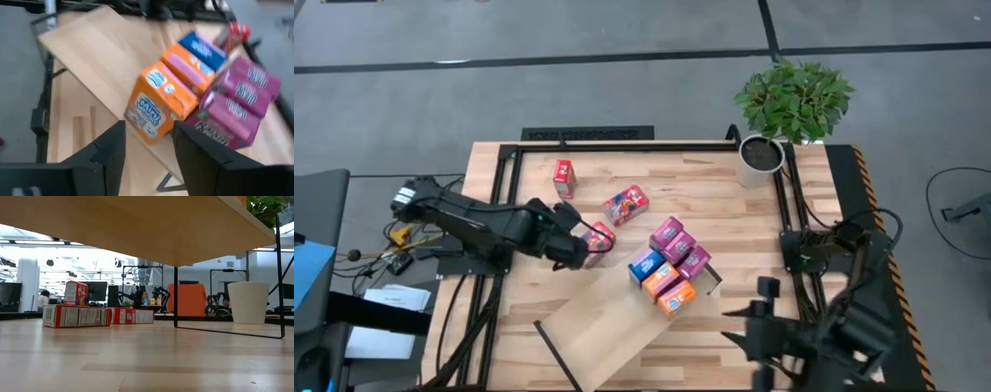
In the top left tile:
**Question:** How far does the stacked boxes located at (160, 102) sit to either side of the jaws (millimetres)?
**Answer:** 21 millimetres right

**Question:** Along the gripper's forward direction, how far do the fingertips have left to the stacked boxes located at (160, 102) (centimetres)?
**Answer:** About 10.5 centimetres

